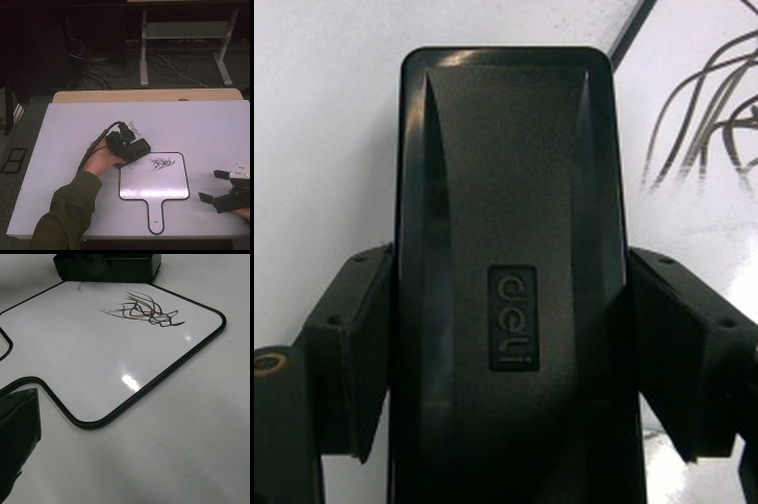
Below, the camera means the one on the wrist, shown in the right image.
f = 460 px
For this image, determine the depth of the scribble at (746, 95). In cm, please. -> 13.8
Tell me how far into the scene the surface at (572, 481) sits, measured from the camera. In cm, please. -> 7.6
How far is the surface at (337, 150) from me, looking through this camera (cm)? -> 13.5
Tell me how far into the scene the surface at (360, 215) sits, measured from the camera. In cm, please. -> 13.0
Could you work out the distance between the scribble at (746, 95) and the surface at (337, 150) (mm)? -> 122
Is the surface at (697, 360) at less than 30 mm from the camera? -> No
